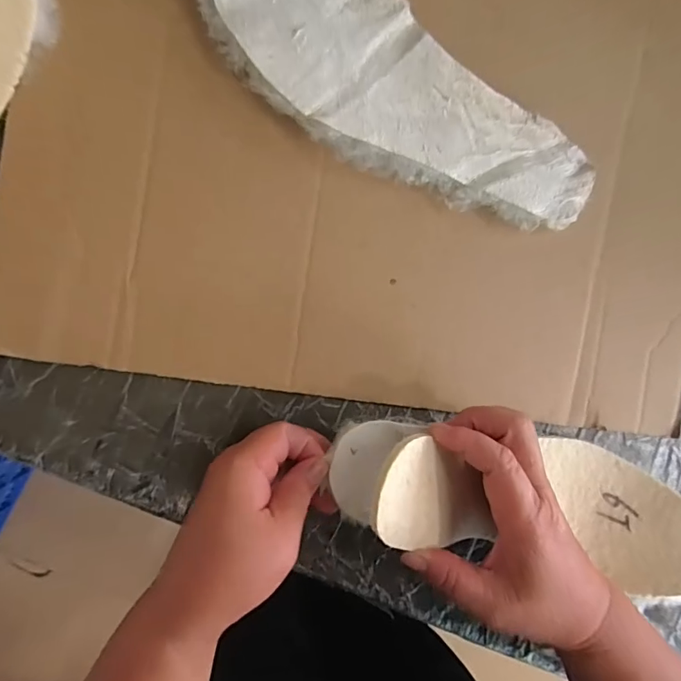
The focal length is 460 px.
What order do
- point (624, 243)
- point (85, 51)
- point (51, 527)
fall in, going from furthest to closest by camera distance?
1. point (51, 527)
2. point (624, 243)
3. point (85, 51)

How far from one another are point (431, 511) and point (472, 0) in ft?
1.117

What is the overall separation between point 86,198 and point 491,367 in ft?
0.974

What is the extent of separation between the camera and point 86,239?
29.2cm

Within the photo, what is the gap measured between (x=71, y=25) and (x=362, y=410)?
0.311 m

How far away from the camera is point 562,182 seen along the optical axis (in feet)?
1.064

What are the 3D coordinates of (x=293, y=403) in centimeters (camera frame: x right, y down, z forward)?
(-3.3, 4.4, 32.5)

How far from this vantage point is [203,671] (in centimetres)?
24.2

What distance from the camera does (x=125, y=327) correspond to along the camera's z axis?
30.1 cm

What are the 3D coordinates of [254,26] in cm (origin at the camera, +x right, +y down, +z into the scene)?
(-5.4, -19.6, 28.5)

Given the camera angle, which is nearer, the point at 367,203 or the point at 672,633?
the point at 367,203

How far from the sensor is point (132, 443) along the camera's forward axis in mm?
307

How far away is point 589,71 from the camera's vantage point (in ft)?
1.128

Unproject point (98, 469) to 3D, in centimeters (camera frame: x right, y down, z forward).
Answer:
(-16.0, 8.6, 30.4)

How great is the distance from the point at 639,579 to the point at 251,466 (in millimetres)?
284

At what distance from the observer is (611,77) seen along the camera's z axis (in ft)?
1.135

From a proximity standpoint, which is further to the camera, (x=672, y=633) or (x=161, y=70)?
(x=672, y=633)

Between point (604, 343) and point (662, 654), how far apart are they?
0.197 metres

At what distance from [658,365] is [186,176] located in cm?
37.4

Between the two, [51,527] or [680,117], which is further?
[51,527]

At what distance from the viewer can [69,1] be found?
0.278 m

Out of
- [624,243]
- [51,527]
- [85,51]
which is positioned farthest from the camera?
[51,527]

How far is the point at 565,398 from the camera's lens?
0.352 meters
